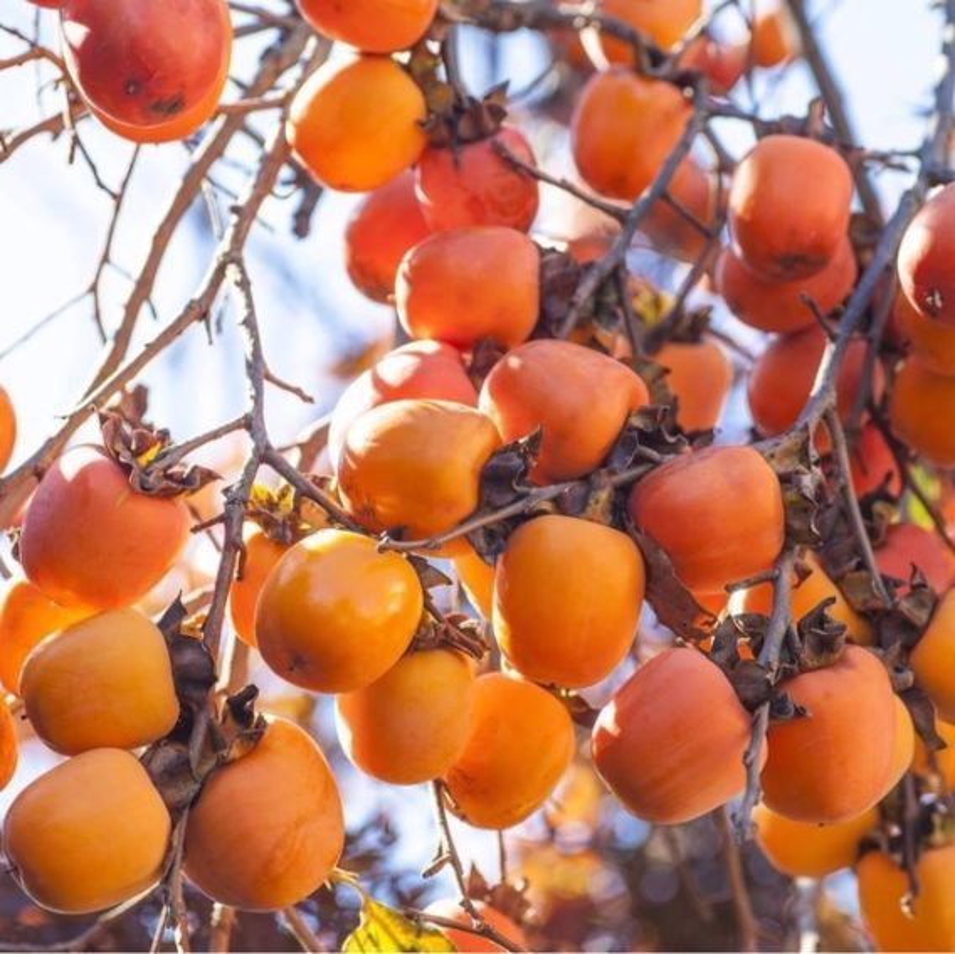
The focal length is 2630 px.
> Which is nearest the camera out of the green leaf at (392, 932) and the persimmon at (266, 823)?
the persimmon
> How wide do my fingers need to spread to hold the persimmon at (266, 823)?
7.1 cm wide.
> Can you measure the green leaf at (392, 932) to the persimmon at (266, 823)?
Best guess: 17.9 cm.
